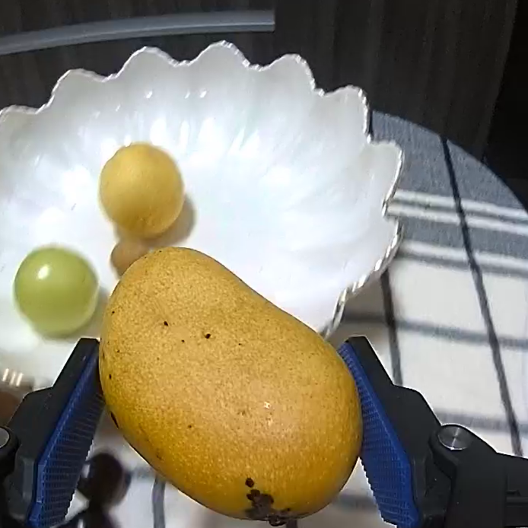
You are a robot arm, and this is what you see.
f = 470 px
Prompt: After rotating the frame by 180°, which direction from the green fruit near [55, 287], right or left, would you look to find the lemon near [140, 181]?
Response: Left.

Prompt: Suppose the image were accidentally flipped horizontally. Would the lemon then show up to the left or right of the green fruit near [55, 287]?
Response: Left.

